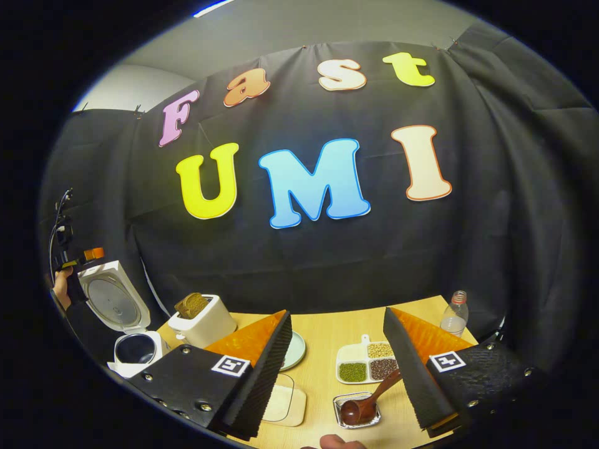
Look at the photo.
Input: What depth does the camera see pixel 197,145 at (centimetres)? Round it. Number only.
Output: 74
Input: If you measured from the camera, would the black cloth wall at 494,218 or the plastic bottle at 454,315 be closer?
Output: plastic bottle
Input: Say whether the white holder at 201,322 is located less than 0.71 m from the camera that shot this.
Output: Yes.
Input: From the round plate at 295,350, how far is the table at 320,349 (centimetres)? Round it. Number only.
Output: 7
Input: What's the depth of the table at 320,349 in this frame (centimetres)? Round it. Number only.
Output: 48
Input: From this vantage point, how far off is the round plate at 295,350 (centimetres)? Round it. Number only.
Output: 48
